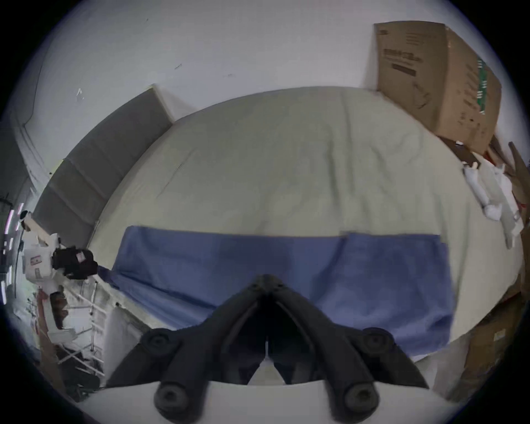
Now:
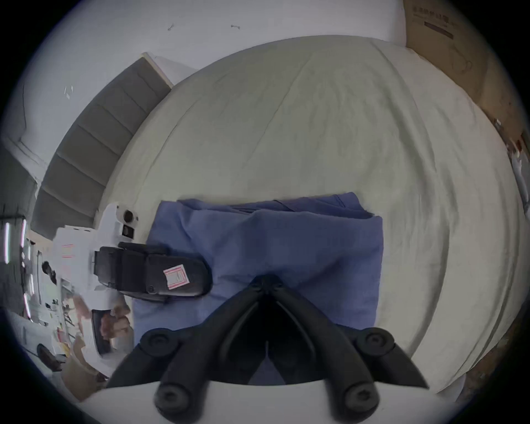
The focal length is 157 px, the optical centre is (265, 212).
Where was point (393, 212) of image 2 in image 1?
[314, 222]
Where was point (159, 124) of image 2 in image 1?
[162, 157]
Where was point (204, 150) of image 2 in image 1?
[205, 186]
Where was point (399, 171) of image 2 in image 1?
[322, 200]
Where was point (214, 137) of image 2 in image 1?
[212, 178]
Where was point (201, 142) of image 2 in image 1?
[202, 180]
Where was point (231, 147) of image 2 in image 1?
[224, 187]
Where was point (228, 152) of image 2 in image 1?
[222, 189]
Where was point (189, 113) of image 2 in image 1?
[191, 154]
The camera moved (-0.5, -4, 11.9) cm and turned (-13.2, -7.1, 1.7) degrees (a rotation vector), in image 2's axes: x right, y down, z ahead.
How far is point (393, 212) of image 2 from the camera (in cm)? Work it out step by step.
Match in image 1: (314, 222)
Lens distortion: too large to triangulate
Estimated depth ≈ 10.7 cm
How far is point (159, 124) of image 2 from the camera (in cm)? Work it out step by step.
Match in image 1: (162, 157)
Lens distortion: too large to triangulate
Estimated depth ≈ 39.7 cm
